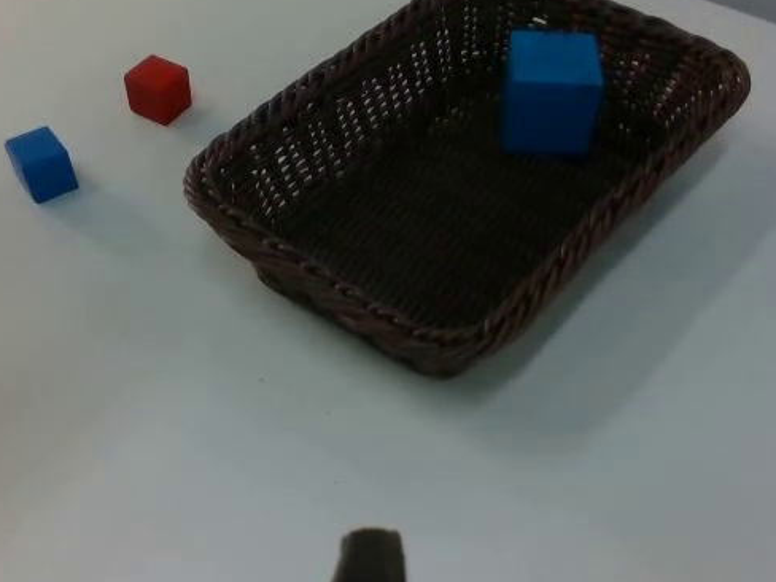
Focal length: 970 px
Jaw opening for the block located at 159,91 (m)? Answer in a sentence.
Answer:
I'd put it at 0.042 metres.
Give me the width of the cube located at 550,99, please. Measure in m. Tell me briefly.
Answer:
Something like 0.054 metres.
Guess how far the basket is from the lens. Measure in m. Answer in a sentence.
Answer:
The camera is 0.567 metres from the basket.
